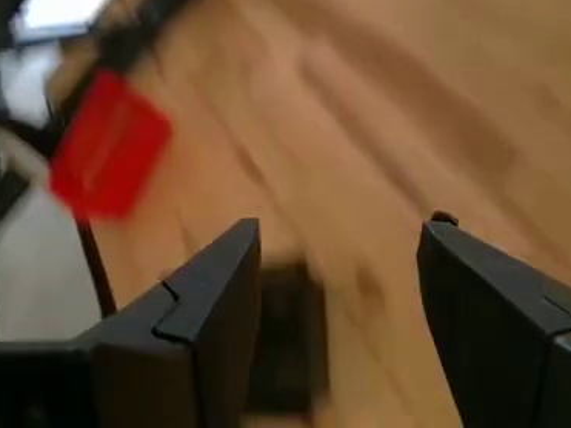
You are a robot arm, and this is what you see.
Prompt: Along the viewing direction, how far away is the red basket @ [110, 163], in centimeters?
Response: 55.6 centimeters

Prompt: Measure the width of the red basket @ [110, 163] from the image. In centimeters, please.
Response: 11.7 centimeters

